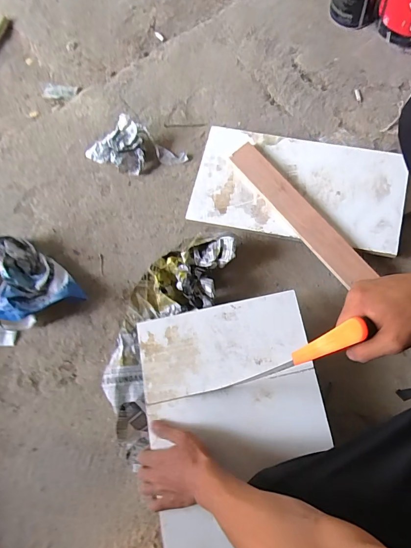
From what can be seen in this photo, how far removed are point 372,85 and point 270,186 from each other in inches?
15.24

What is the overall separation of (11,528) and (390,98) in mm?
1140

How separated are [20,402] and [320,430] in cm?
54.6

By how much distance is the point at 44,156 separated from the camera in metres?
0.842

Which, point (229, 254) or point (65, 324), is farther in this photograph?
point (65, 324)

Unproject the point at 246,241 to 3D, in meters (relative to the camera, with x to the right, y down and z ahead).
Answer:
(0.096, -0.060, 0.693)

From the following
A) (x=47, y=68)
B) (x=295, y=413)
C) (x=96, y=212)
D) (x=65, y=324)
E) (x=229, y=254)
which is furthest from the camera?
(x=47, y=68)

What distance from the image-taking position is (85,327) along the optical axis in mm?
698

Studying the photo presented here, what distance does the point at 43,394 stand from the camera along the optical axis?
67.1 cm

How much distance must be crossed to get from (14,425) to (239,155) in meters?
0.667

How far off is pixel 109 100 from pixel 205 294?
0.533 metres

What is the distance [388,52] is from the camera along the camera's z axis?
0.799 meters

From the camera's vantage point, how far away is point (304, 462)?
0.394 metres

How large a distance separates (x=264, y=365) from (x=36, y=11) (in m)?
1.099

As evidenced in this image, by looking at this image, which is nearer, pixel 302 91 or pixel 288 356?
pixel 288 356

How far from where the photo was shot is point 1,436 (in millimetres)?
658

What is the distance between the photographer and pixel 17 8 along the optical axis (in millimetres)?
1067

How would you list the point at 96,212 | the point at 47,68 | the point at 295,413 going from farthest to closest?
the point at 47,68
the point at 96,212
the point at 295,413

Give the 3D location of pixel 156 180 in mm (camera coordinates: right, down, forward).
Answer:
(-89, -192, 784)

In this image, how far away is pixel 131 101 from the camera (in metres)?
0.865

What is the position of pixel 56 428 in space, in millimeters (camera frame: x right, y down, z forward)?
(-255, 285, 642)

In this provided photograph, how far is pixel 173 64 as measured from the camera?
0.872 m

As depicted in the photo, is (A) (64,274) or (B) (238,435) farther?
(A) (64,274)
